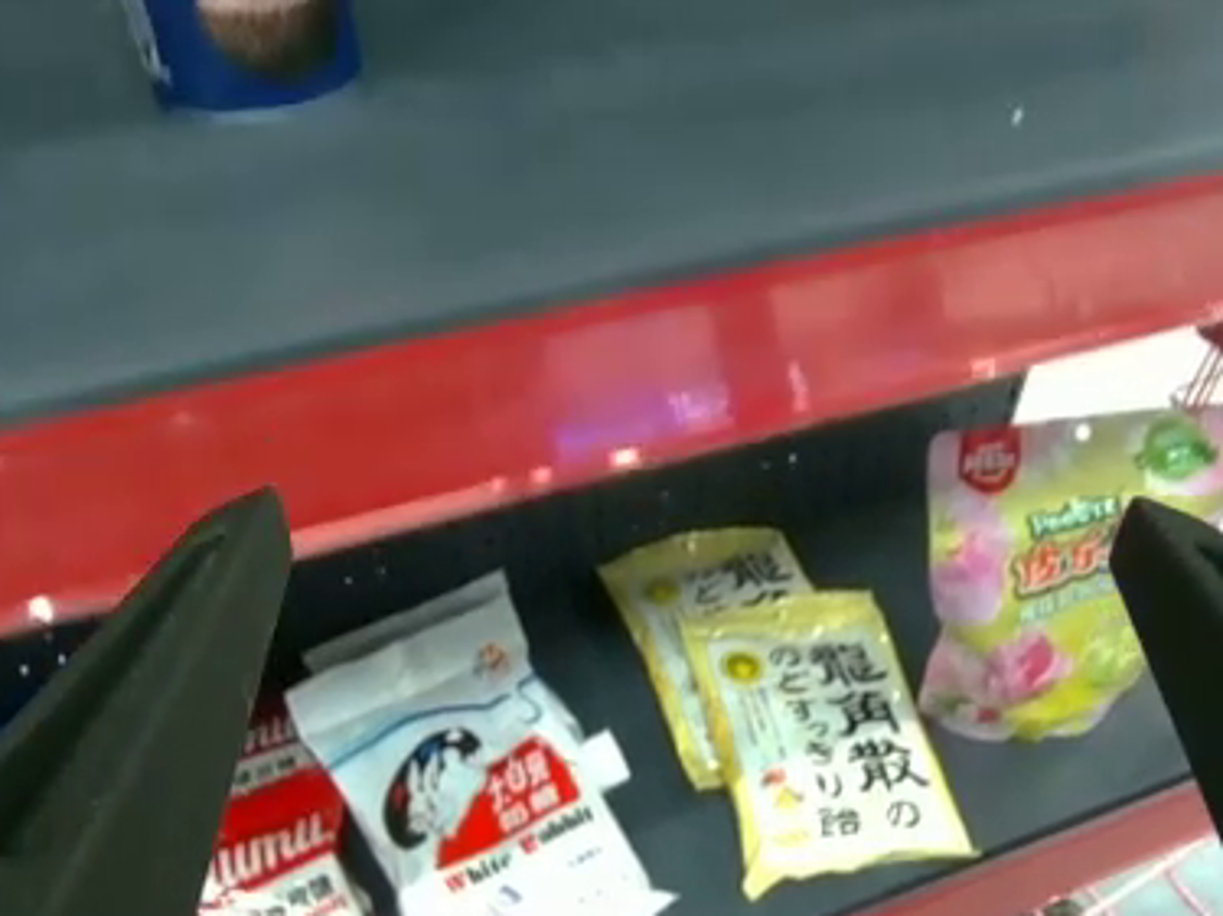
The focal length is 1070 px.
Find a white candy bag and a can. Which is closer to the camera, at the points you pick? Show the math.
White candy bag: pixel (428, 722), depth ≈ 60.3 cm
Can: pixel (249, 50), depth ≈ 30.8 cm
Depths: 30.8 < 60.3
Answer: can
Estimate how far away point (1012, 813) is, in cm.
62.0
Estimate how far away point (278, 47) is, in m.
0.308
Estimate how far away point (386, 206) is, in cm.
27.3
